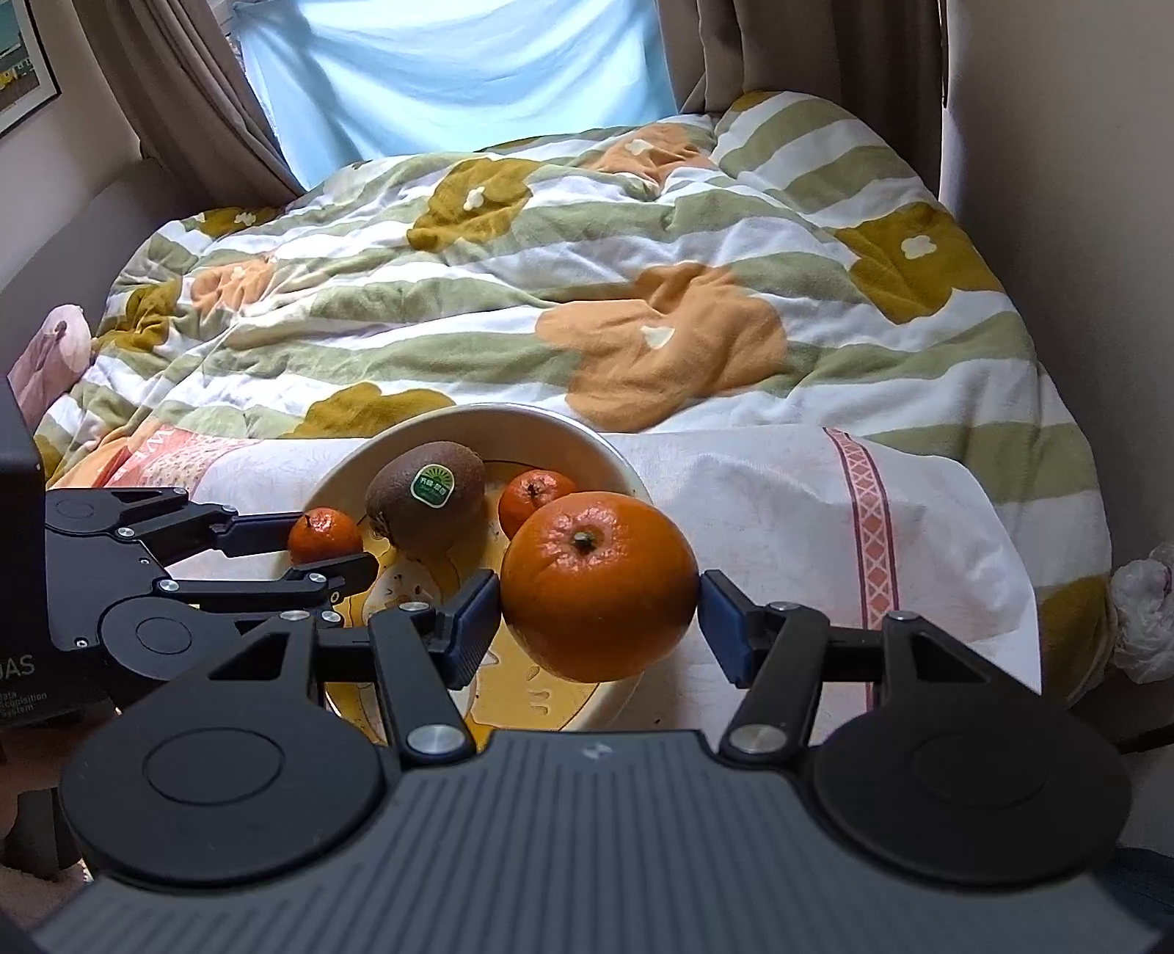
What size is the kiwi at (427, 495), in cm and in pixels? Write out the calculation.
True size ≈ 5.9 cm
Endpoints: (386, 537), (472, 450)
Apparent size = √((472 − 386)² + (537 − 450)²) = 122 px
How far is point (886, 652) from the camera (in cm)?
7.5
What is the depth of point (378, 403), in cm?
63.1
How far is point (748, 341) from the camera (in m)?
0.552
